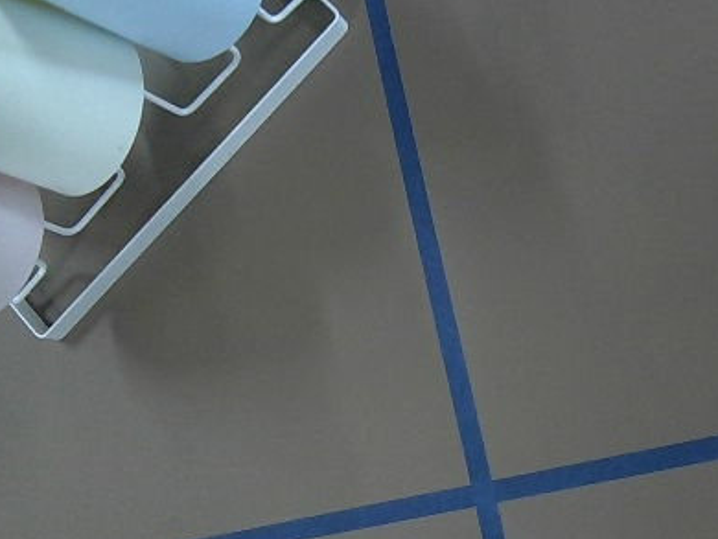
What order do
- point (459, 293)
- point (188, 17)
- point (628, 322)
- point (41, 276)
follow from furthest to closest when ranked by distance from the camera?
point (41, 276) > point (459, 293) > point (628, 322) > point (188, 17)

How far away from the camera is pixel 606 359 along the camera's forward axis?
14.51 inches

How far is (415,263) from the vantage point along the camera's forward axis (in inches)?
15.88

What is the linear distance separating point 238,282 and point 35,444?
5.47 inches

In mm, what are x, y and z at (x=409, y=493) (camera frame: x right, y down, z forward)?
(23, 103, 389)

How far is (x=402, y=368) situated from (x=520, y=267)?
0.072 m

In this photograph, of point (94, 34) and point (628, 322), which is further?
point (628, 322)

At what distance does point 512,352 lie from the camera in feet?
1.255

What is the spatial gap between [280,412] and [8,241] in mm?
143

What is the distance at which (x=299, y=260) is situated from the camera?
0.423 metres

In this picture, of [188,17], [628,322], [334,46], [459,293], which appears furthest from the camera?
[334,46]

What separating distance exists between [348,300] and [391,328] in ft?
0.083

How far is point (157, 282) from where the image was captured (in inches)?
17.60

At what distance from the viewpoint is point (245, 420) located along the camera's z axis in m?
0.420

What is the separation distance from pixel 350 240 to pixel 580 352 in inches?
4.80

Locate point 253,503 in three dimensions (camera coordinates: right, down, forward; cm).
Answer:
(-5.0, 11.2, 41.2)

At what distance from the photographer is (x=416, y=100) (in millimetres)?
416

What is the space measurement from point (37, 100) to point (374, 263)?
16.2 cm

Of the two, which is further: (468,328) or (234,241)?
(234,241)

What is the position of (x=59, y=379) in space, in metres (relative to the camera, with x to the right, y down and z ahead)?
(-0.155, 0.058, 0.457)

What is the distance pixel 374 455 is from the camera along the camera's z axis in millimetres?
396

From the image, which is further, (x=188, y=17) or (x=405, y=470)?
(x=405, y=470)

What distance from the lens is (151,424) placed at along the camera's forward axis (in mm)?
436
